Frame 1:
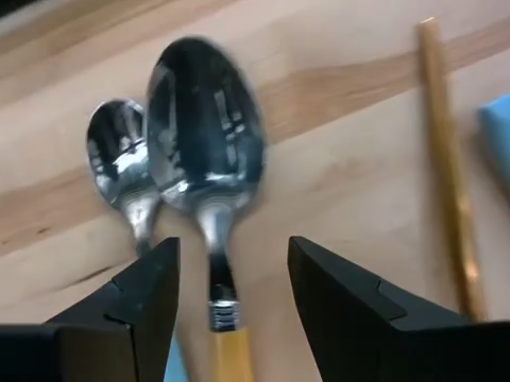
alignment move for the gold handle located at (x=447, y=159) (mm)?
Right by 69 mm; up by 28 mm
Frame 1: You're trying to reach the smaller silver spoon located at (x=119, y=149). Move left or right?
Left
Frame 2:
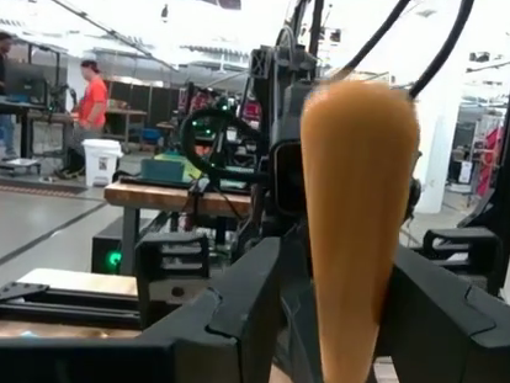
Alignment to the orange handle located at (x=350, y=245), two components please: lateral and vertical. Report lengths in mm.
Right by 1 mm; up by 18 mm
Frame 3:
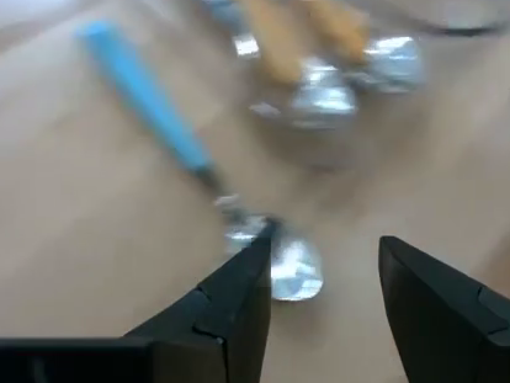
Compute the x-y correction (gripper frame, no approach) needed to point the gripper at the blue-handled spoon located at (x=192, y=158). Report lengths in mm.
Left by 55 mm; up by 7 mm
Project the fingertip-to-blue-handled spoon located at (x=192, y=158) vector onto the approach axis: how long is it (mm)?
74 mm
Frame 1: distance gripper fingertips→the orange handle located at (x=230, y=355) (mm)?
31 mm
